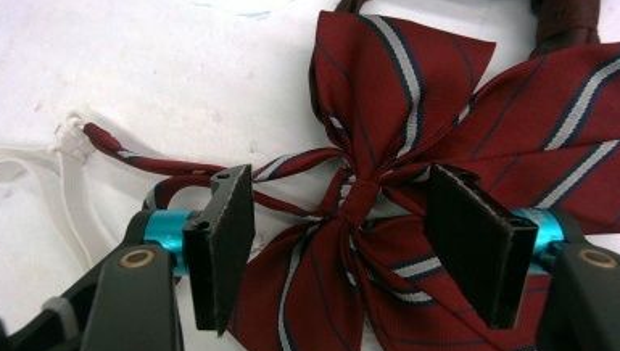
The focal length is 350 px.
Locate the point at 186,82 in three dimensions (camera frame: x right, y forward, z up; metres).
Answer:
(-0.053, 0.148, 0.040)

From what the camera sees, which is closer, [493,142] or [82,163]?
[493,142]

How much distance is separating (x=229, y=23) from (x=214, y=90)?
1.27 inches

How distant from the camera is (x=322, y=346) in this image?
11.4 cm

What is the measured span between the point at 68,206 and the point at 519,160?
166 mm

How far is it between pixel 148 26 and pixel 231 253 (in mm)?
127

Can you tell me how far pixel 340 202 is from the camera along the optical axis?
0.390ft

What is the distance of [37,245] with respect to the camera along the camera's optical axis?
0.138m

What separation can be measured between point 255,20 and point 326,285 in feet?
0.376

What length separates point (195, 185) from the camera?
0.124m

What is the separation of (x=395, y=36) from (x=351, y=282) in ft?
0.267

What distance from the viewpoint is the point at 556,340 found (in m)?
0.063

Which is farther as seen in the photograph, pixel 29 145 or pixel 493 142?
pixel 29 145

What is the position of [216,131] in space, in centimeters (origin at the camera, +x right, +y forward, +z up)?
(-3.8, 14.3, 1.8)

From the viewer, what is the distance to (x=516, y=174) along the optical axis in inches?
4.08

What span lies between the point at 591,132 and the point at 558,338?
80 millimetres

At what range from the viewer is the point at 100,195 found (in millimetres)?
140

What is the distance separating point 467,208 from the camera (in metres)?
0.077

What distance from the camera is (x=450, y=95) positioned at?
0.111 m

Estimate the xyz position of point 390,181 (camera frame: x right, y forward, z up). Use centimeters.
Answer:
(2.5, 11.0, -0.2)

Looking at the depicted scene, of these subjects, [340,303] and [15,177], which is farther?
[15,177]
